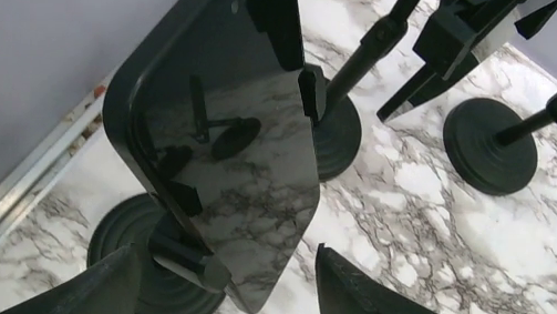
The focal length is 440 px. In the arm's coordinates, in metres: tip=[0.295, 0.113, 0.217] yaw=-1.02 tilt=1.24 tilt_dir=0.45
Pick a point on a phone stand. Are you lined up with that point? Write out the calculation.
Phone stand: at (115, 225)
Where the gripper would land if it went straight down: (226, 258)
Gap right in the image ≈ -0.042 m
Gap up in the image ≈ 0.065 m
Image right, in the arm's axes = (cos(yaw), sin(yaw)) = (cos(-1.02), sin(-1.02)) = (0.523, -0.852)
Image up, in the arm's axes = (-sin(yaw), cos(yaw)) = (0.852, 0.523)
Move = gap right × image right + gap up × image up = -0.042 × (0.523, -0.852) + 0.065 × (0.852, 0.523) = (0.033, 0.070) m
New position = tip + move = (0.295, 0.113) + (0.033, 0.070) = (0.328, 0.183) m
Distance to move = √(0.033² + 0.070²) = 0.077 m
Lined up (within 0.02 m)? 0.077 ≥ 0.02, so no
